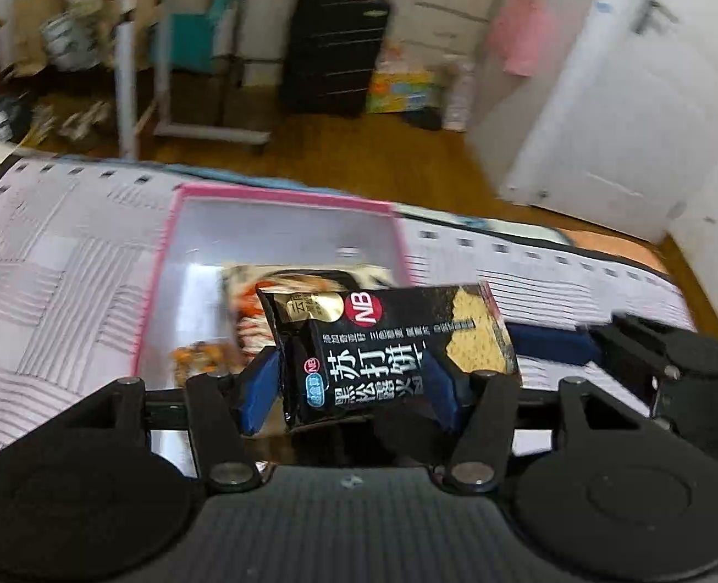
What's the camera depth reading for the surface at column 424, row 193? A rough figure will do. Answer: 137 centimetres
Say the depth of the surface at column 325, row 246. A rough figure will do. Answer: 42 centimetres
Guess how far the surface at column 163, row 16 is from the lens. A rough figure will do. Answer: 85 centimetres
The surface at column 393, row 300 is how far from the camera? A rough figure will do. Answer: 18 centimetres
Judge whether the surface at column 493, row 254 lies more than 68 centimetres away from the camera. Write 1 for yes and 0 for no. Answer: 0
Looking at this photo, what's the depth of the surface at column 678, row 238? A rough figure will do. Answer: 152 centimetres
